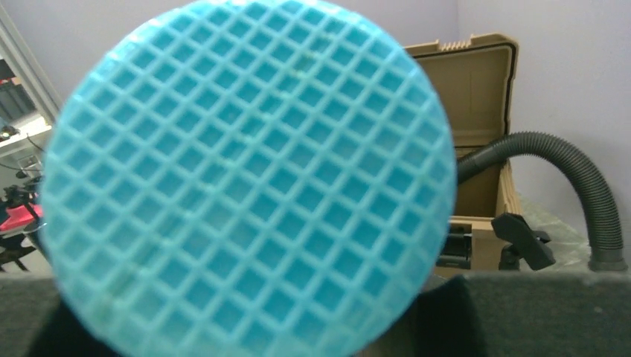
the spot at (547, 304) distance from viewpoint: 4.7cm
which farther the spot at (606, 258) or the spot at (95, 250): the spot at (606, 258)
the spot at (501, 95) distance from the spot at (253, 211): 65.6cm
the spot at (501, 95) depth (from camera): 58.9cm
